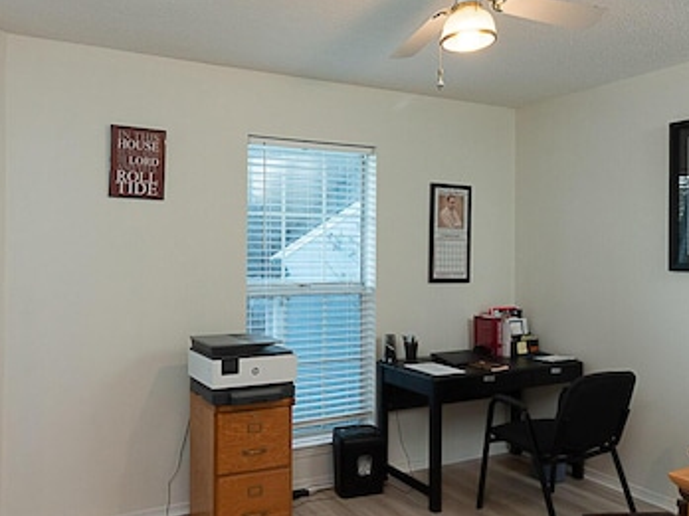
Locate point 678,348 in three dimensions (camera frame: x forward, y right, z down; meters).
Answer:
(3.48, 1.79, 0.50)

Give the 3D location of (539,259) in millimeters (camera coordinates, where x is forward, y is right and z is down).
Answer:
(4211, 1302, 16)

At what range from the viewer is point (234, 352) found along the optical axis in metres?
2.69

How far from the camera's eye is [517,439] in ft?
10.2

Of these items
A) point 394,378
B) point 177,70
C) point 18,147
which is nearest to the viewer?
point 18,147

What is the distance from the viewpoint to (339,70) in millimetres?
3300

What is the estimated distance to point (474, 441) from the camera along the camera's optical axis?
163 inches

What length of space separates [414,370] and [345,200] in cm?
113

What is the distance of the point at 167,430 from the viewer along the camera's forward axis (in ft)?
9.73

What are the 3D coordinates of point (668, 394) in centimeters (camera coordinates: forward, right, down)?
(352, 176, 77)

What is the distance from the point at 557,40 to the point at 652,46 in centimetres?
51

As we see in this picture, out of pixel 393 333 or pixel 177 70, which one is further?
pixel 393 333

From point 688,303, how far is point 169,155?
2.92m

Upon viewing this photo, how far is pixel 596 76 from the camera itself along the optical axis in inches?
143

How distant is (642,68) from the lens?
349 cm

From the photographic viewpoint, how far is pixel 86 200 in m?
2.72

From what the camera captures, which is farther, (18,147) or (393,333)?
(393,333)

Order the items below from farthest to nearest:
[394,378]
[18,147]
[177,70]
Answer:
[394,378]
[177,70]
[18,147]

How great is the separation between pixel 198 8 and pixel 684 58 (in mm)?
2573

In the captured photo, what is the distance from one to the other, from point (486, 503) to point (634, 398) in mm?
1069

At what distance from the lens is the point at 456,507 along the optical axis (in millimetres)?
3366

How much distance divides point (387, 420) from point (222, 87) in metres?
2.28

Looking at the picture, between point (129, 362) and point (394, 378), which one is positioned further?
point (394, 378)
